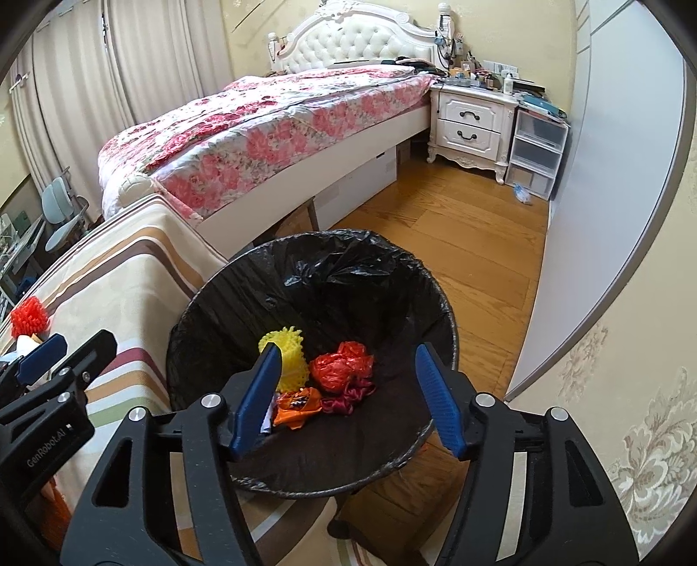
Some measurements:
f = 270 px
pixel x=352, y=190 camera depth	1.209 m
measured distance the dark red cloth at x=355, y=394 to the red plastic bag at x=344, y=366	0.036 m
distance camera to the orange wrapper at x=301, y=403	0.269 m
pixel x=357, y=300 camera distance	0.305 m
